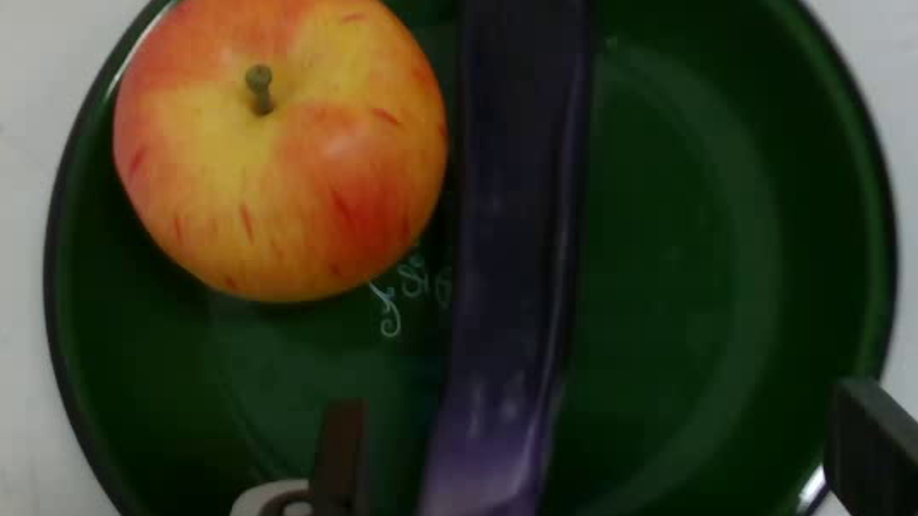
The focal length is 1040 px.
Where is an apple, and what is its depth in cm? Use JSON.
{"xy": [281, 138], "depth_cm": 24.0}
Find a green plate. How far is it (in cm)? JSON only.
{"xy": [740, 257], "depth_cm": 28.6}
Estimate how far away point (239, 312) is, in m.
0.30
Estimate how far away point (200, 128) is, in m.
0.24
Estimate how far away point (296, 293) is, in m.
0.26
